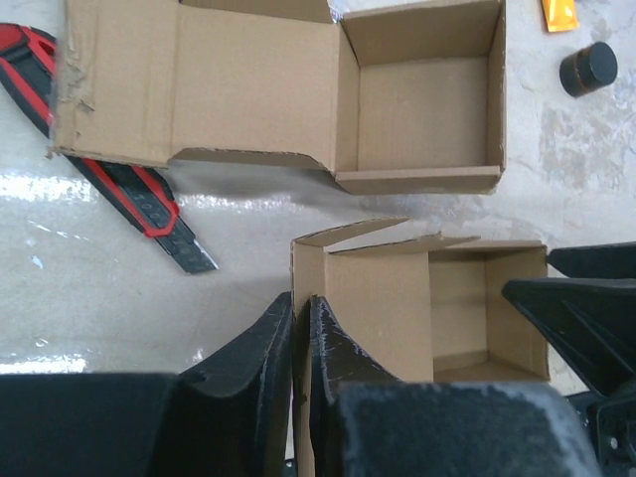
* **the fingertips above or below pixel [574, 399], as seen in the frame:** above
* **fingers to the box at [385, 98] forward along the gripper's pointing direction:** 20.4 centimeters
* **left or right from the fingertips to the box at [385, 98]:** right
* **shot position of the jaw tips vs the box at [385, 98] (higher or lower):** lower
